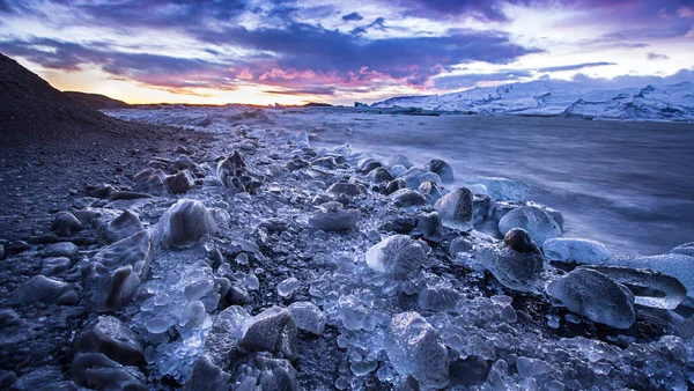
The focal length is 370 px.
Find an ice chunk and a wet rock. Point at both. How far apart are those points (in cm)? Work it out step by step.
Ice chunk: at (647, 286), depth: about 157.6 cm
Wet rock: at (595, 297), depth: about 145.9 cm
Offset across the image: about 29.8 cm
Depth offset = 157.6 - 145.9 = 11.7 cm
Total distance = sqrt(offset across the image^2 + depth offset^2) = sqrt(29.8^2 + 11.7^2) = 32.0 cm
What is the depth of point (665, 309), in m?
1.525
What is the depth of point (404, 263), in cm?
162.3
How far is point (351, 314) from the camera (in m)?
1.345
